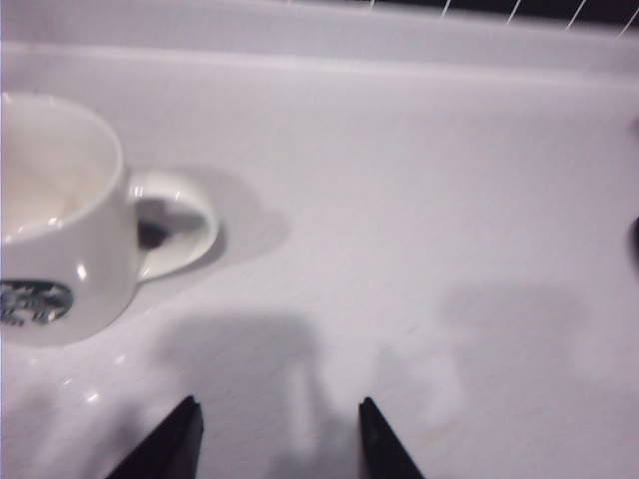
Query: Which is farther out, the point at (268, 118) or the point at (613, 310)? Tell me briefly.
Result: I think the point at (268, 118).
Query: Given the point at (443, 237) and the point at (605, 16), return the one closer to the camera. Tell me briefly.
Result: It looks like the point at (443, 237) is nearer.
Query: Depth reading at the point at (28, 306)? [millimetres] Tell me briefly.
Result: Approximately 186 millimetres.
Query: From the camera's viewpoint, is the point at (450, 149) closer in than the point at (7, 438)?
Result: no
